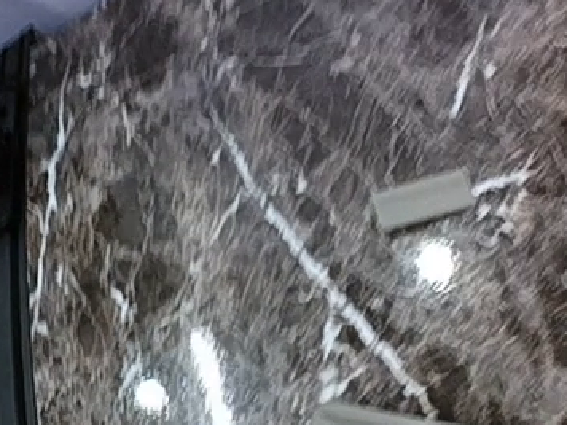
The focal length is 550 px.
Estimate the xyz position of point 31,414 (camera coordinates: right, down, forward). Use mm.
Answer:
(-168, 135, 320)

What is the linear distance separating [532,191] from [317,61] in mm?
177

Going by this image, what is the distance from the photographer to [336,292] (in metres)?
0.287

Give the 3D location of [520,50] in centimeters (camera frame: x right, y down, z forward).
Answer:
(15.2, -10.4, 31.9)

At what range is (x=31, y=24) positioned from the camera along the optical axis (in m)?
0.589

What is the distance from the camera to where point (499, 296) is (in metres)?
0.254

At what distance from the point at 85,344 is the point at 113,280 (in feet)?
0.154

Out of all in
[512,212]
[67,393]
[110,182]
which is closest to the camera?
[512,212]

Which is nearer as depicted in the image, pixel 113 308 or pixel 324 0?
pixel 113 308

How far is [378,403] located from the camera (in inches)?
9.84

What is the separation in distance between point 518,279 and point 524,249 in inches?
0.66

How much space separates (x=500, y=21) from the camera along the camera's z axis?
0.335 metres

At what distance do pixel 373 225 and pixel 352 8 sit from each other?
18.5 centimetres

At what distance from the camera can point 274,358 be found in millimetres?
281

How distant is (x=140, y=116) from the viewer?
0.424 meters

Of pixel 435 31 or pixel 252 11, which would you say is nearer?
pixel 435 31

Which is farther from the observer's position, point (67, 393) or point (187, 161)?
point (187, 161)

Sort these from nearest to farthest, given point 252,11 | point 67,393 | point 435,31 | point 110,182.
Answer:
point 67,393, point 435,31, point 110,182, point 252,11

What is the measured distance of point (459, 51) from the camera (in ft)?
1.102

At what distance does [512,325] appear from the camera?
244 mm

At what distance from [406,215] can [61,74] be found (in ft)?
1.296

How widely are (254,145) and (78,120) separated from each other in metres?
0.192

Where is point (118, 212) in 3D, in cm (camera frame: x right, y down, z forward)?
(-11.8, -0.1, 37.9)
